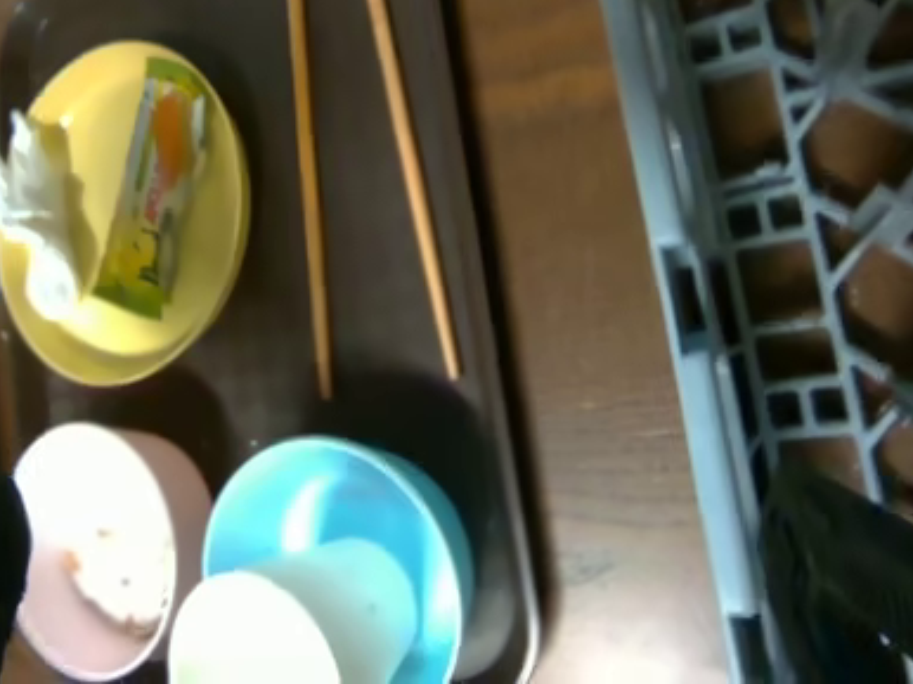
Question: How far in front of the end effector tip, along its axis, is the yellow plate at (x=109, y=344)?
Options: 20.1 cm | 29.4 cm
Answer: 29.4 cm

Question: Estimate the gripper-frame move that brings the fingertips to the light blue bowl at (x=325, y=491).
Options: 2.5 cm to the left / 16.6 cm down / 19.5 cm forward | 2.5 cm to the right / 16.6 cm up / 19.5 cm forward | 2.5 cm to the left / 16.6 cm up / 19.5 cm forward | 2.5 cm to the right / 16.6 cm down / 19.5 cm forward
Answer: 2.5 cm to the left / 16.6 cm down / 19.5 cm forward

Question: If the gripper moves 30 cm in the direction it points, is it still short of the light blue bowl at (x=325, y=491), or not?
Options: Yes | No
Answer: No

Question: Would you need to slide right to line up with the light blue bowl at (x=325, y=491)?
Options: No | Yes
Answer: No

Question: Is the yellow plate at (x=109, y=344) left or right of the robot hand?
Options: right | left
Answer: left

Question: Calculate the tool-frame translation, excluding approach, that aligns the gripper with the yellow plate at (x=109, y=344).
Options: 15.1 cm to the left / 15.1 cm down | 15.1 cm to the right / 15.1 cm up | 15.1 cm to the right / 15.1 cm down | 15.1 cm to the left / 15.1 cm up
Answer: 15.1 cm to the left / 15.1 cm down

